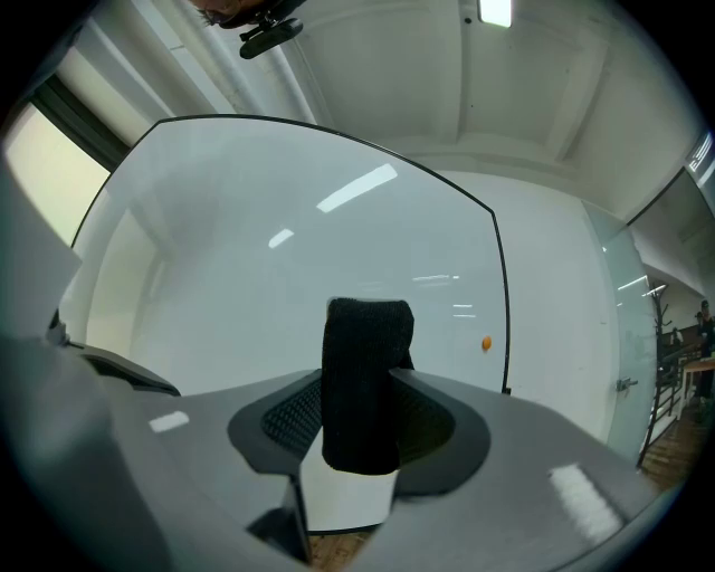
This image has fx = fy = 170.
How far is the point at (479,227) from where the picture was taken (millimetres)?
467
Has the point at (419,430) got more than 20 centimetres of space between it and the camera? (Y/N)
N
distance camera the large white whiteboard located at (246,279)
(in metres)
0.218
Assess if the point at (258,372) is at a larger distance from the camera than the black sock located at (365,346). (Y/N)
Y
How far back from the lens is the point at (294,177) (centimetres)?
29.1
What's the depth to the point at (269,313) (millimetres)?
218
